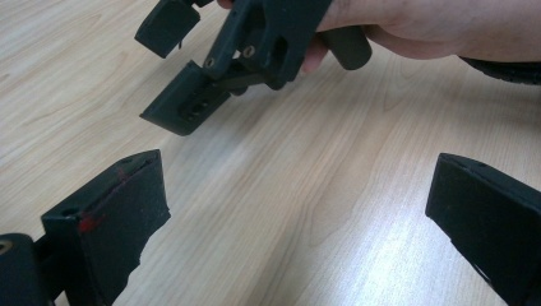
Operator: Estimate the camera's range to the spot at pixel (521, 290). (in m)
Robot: Somewhere near 0.065 m.
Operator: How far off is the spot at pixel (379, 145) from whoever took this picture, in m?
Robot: Roughly 0.212 m.
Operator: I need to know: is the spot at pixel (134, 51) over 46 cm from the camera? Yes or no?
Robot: no
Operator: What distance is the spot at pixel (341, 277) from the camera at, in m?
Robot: Estimated at 0.165 m.
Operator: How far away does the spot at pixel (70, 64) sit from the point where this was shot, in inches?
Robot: Somewhere near 9.5 in.
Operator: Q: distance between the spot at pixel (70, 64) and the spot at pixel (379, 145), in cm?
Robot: The distance is about 27.1 cm.
